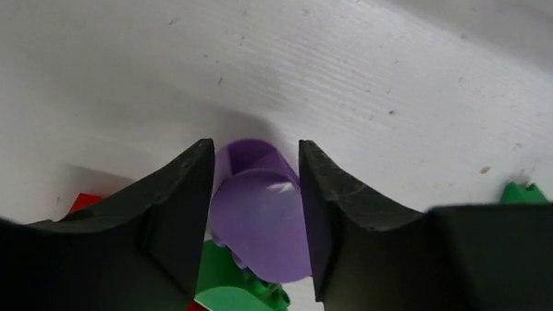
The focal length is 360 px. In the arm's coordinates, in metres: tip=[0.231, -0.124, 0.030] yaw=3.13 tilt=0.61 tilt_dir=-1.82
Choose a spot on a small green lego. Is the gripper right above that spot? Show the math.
Small green lego: at (229, 292)
Where the gripper would land: (248, 130)
Error right in the image: about -0.013 m
Error up in the image: about -0.064 m
Image right, in the arm's axes = (cos(yaw), sin(yaw)) = (cos(3.13), sin(3.13)) = (-1.000, 0.012)
Image up, in the arm's axes = (-sin(yaw), cos(yaw)) = (-0.012, -1.000)
Move = error right * image right + error up * image up = -0.013 * (-1.000, 0.012) + (-0.064) * (-0.012, -1.000) = (0.014, 0.064) m
Goal = tip + move = (0.231, -0.124) + (0.014, 0.064) = (0.245, -0.060) m
Distance to move = sqrt(0.014^2 + 0.064^2) = 0.066 m
Lined up (within 0.02 m)? 0.066 >= 0.02, so no
